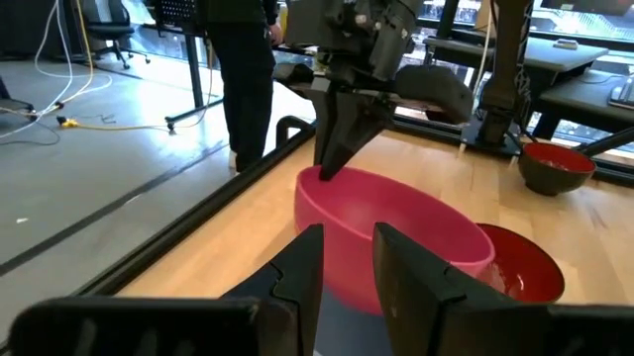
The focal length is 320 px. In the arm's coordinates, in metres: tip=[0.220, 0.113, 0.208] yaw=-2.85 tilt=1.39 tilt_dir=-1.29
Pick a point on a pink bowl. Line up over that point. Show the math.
Pink bowl: pixel (347, 259)
Spot straight below the gripper: below the picture
Error right in the picture ≈ 0.011 m
Error up in the picture ≈ 0.055 m
Picture right, in the arm's axes = (cos(yaw), sin(yaw)) = (cos(-2.85), sin(-2.85)) = (-0.958, -0.287)
Picture up, in the arm's axes = (-sin(yaw), cos(yaw)) = (0.287, -0.958)
Move = error right × picture right + error up × picture up = 0.011 × (-0.958, -0.287) + 0.055 × (0.287, -0.958) = (0.005, -0.056) m
Target = tip + move = (0.220, 0.113) + (0.005, -0.056) = (0.225, 0.057) m
Length of the move = √(0.005² + (-0.056)²) = 0.056 m
Lined up already (within 0.02 m)? 0.056 ≥ 0.02, so no
